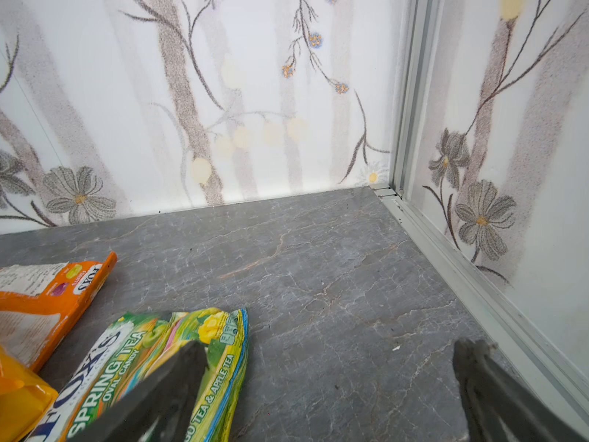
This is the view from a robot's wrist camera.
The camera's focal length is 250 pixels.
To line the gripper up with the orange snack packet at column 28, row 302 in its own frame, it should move 12 inches left and 4 inches down.
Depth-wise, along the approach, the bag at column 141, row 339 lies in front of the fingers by 3 inches.
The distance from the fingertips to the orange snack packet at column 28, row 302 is 14 inches.
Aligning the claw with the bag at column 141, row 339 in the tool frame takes 6 inches left and 4 inches down.
